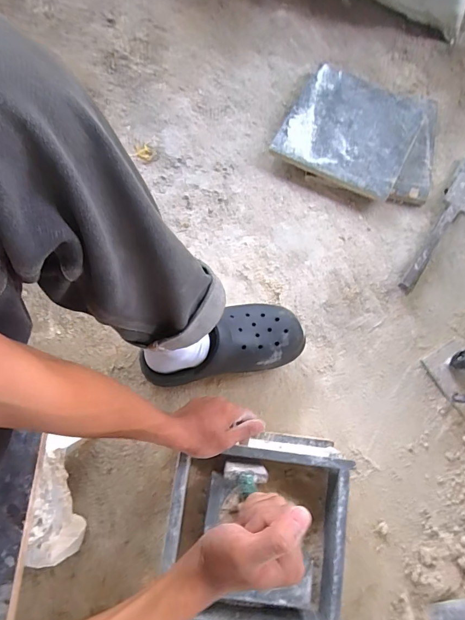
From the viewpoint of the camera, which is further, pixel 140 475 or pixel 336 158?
pixel 336 158

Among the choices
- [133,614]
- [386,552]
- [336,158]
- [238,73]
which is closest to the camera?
[133,614]

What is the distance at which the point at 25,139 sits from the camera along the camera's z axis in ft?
0.661

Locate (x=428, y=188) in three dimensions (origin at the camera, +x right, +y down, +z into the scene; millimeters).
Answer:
(393, -241, 758)

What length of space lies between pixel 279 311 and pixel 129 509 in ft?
1.352

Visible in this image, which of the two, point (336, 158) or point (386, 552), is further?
point (336, 158)

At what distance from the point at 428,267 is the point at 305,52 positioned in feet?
1.847

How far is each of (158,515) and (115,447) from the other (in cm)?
13.4

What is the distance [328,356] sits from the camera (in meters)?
0.660

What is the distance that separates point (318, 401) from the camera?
63.2 cm

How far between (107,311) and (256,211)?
19.12 inches

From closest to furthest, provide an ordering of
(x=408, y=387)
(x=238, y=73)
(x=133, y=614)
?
(x=133, y=614)
(x=408, y=387)
(x=238, y=73)

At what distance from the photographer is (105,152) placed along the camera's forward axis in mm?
254

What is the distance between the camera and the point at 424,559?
56.3 cm

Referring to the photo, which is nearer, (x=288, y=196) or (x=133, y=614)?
(x=133, y=614)

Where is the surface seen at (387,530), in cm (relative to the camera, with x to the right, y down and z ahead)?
(25.4, 36.2, 57.1)

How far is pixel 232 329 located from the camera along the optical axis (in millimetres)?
574

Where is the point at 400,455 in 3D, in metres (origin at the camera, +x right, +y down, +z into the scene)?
(0.291, 0.252, 0.614)

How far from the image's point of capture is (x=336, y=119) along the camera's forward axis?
30.91 inches

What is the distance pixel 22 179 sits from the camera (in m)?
0.212

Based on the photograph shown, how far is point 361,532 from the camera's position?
0.570 metres

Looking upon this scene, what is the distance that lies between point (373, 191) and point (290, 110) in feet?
0.831

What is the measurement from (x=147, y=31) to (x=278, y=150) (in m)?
0.434
